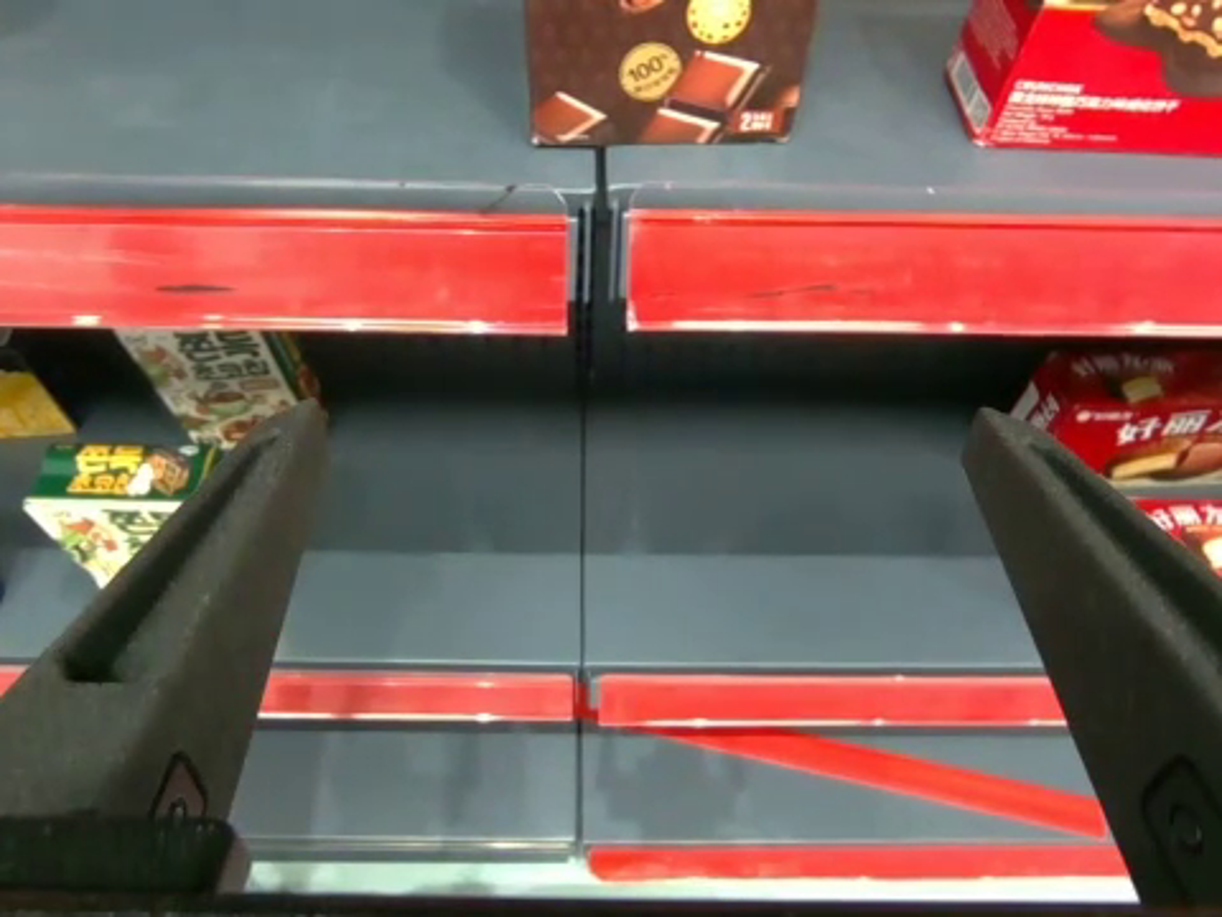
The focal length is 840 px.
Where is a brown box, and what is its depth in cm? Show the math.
Position in the image: (655, 72)
Endpoints: (530, 72), (803, 72)
Apparent span = 803 - 530 = 273 px
Physical span ≈ 9.1 cm
Distance = focal length * physical span / apparent span = 840 * 9.1 / 273 = 28.0 cm
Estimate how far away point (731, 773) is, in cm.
93.8
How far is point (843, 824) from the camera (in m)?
0.909
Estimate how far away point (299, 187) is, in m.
0.275
